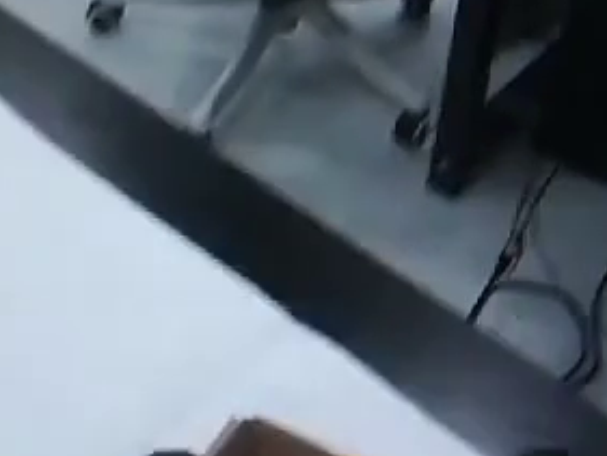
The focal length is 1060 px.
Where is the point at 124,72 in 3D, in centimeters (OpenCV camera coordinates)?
(-30.8, -26.8, 184.4)

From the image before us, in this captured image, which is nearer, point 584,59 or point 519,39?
point 584,59

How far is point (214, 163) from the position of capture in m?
0.693

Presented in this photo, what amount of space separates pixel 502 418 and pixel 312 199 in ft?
3.675

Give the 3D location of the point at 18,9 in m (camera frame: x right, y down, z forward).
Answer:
(-0.512, -0.393, 1.945)

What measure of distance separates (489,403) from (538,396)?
29 mm

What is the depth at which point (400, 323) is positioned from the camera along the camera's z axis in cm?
61.3

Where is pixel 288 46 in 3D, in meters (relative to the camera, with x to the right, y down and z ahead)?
(-0.027, -0.332, 1.941)

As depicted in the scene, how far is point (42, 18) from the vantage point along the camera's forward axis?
1.935 metres

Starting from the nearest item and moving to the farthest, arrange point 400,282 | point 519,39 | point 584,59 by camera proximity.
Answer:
point 400,282 < point 584,59 < point 519,39

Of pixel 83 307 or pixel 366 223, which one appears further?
pixel 366 223

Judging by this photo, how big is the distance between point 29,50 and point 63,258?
0.650 feet

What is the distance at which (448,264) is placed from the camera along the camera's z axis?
160.6cm

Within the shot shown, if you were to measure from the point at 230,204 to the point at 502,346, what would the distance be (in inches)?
7.57

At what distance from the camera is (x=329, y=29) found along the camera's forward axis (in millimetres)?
1779

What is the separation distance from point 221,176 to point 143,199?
0.053 metres

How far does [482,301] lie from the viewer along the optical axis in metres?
1.553

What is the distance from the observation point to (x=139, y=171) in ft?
2.243

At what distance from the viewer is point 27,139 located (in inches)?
27.36

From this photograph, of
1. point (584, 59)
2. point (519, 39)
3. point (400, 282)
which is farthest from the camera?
point (519, 39)

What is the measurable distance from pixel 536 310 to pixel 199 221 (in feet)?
3.262

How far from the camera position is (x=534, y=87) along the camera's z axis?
67.72 inches

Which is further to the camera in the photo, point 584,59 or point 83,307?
point 584,59
